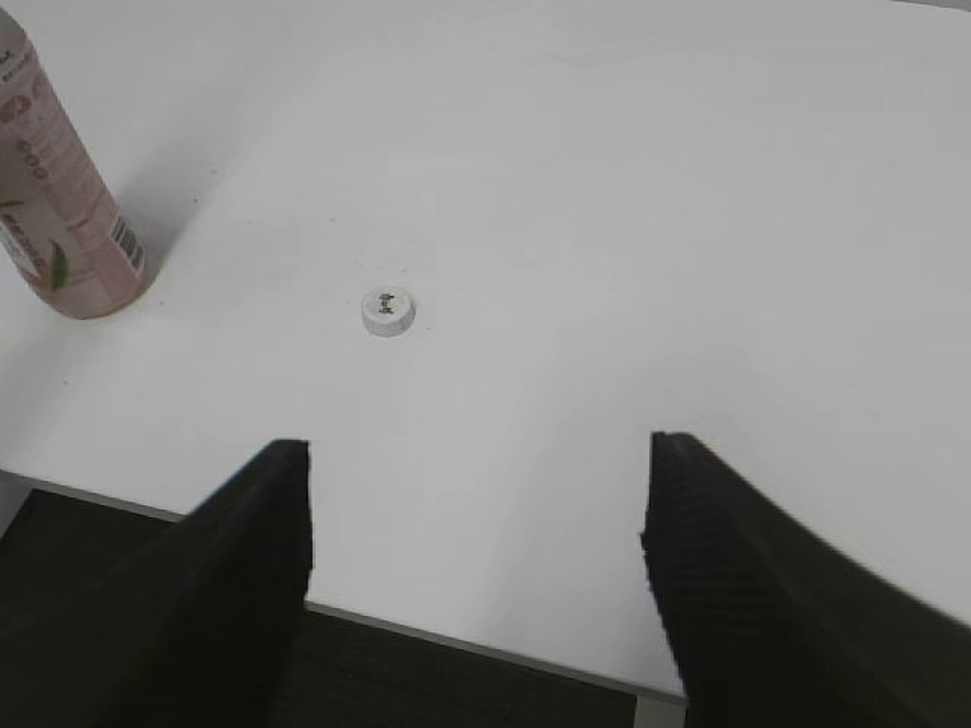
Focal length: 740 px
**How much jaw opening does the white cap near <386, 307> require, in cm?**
About 2.9 centimeters.

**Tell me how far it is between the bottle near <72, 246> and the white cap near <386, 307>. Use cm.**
About 16.2 centimeters.

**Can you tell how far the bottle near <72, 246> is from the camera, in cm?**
About 38.3 centimeters.

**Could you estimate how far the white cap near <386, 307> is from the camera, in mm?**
About 422 millimeters.

